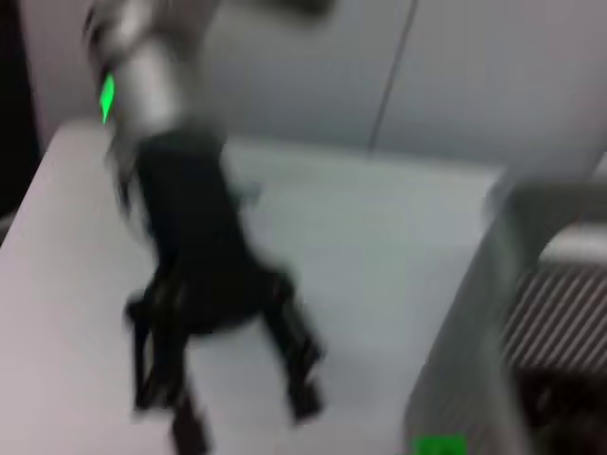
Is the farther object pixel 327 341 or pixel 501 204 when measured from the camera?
pixel 327 341

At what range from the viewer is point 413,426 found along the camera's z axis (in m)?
0.379

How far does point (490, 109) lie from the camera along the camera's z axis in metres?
0.666

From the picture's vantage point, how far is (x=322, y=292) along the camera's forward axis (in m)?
0.461

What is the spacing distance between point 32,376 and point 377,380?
230 millimetres

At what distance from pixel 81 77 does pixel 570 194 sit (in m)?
0.540

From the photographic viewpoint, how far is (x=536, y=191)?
0.314 m

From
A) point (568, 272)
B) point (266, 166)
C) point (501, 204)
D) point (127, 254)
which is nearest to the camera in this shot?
point (501, 204)

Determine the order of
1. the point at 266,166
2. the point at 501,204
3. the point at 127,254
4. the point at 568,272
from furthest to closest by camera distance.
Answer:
1. the point at 266,166
2. the point at 127,254
3. the point at 568,272
4. the point at 501,204

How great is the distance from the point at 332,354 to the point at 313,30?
35.6cm

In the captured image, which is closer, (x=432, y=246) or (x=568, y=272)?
(x=568, y=272)

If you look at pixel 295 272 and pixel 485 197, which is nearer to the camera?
pixel 295 272

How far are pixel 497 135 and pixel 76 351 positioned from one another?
522mm

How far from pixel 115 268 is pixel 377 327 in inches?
8.16

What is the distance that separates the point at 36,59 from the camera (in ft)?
2.106

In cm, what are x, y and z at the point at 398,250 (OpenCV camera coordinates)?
(7.9, 1.8, 50.8)

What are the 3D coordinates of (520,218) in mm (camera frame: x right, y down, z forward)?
(120, -7, 329)

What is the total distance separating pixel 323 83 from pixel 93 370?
15.94 inches

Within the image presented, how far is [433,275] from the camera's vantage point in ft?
1.624

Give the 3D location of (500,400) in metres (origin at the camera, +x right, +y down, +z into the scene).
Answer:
(0.083, 0.074, 0.252)

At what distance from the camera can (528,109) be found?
0.663 meters

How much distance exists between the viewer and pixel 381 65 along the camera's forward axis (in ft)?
2.082

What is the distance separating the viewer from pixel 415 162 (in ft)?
1.985
